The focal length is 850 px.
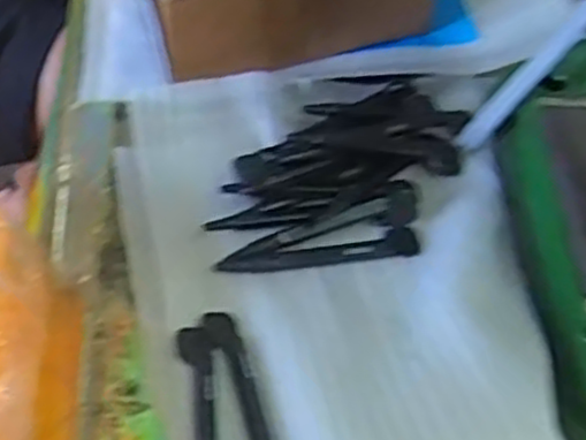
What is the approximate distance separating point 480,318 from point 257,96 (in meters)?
0.167

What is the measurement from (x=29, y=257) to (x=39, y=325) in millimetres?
34

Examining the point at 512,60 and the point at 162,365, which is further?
the point at 512,60

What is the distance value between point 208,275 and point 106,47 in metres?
0.174

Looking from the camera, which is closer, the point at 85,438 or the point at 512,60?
the point at 85,438

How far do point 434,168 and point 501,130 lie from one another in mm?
46

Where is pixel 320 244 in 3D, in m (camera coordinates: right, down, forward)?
(0.012, 0.011, 0.412)

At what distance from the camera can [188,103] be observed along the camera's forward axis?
0.455 metres

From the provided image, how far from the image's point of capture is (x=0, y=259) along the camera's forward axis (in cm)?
36.4

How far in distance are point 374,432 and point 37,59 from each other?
421 mm

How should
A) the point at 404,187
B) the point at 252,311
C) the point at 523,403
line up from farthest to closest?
the point at 404,187 > the point at 252,311 > the point at 523,403

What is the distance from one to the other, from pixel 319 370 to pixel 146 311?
0.272 ft

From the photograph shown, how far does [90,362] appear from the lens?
375 millimetres

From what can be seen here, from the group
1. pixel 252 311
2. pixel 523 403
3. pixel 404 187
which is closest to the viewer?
pixel 523 403

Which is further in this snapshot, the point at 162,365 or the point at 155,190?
the point at 155,190

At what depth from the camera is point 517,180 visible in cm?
42.9

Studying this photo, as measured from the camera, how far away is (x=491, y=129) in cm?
45.6

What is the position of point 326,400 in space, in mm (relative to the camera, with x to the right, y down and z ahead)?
(12, 72, 354)

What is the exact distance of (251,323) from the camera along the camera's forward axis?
1.262ft

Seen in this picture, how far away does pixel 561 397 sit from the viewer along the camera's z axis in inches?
14.23

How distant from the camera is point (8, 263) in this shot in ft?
1.202

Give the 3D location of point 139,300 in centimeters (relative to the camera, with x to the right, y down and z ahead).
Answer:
(-7.1, 3.7, 39.1)

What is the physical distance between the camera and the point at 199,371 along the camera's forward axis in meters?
0.371
